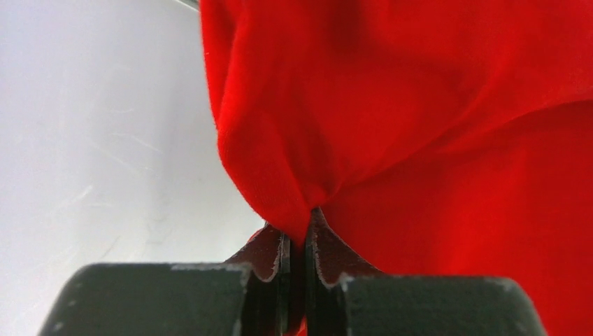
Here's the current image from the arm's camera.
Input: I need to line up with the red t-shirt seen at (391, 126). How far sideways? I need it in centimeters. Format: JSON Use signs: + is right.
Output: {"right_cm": 4.2}
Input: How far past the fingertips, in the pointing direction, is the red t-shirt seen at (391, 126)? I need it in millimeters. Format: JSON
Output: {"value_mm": 21}
